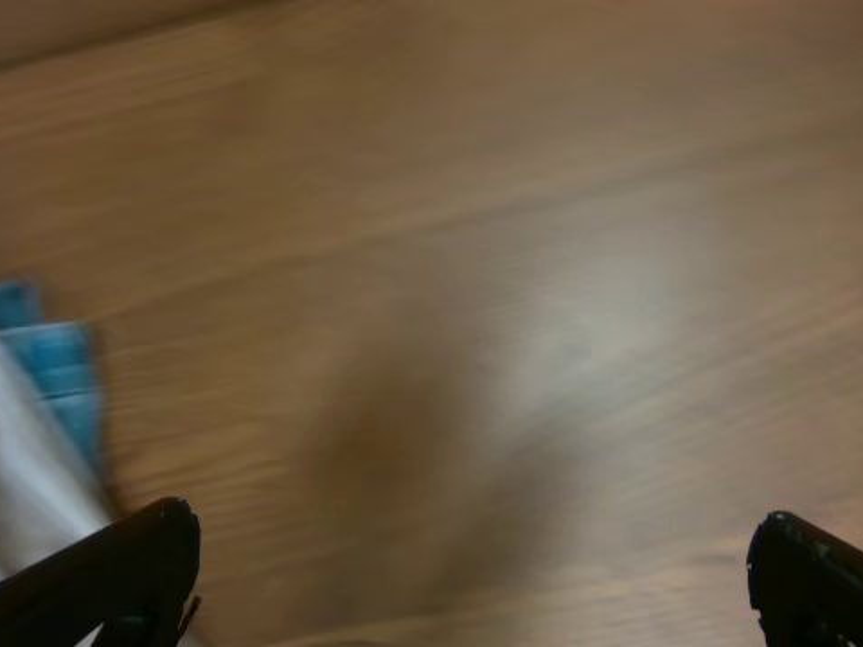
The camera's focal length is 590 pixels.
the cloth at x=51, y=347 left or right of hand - left
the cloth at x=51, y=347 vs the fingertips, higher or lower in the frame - higher
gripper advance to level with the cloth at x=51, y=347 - 202 millimeters
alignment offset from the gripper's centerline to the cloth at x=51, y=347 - left 229 millimeters and down 75 millimeters
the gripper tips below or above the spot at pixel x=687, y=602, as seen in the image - above
